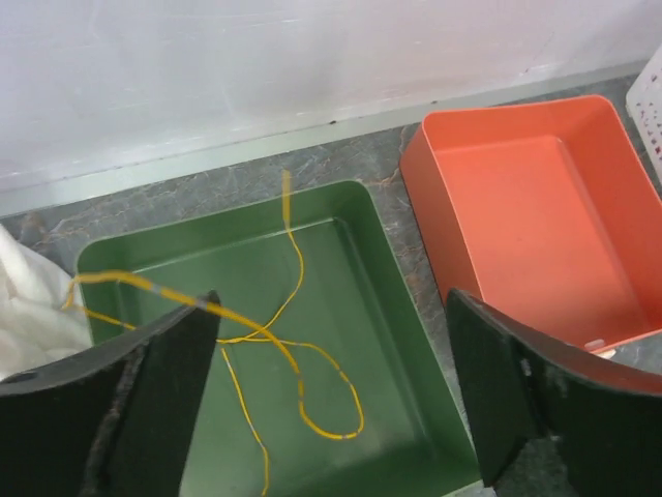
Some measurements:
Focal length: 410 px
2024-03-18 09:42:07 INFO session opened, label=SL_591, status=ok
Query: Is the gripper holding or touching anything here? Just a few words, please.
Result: Nothing clearly held
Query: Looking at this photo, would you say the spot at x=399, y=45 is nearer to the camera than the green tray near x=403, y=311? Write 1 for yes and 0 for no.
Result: 0
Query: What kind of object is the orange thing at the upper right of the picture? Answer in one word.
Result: Bin
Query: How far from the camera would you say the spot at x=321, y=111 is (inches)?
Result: about 13.9 inches
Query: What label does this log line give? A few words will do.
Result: SL_591
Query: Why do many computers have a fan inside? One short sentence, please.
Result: A fan moves air through the computer to keep its parts from overheating.
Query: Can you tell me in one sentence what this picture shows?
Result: Two dark gripper fingers reach over a green container with yellow cord-like strands in and above it, next to an orange container on a grey surface by a pale wall.
